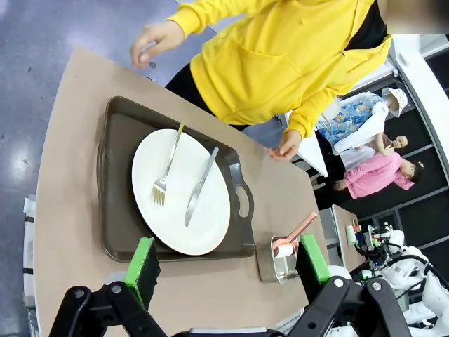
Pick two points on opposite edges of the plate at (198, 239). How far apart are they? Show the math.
Actual size ≈ 25.2 cm
Edges: (151, 133), (210, 251)
Apparent size = √((210 − 151)² + (251 − 133)²) = 132 px
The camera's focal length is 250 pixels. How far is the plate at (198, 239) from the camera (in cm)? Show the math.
Depth = focal length × actual size ÷ apparent size = 250 × 25.2 ÷ 132 = 47.7 cm
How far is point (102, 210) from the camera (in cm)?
35.0
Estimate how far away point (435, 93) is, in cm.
340.9
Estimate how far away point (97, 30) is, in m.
1.500
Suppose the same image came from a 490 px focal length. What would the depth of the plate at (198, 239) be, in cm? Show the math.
Depth = focal length × actual size ÷ apparent size = 490 × 25.2 ÷ 132 = 93.5 cm
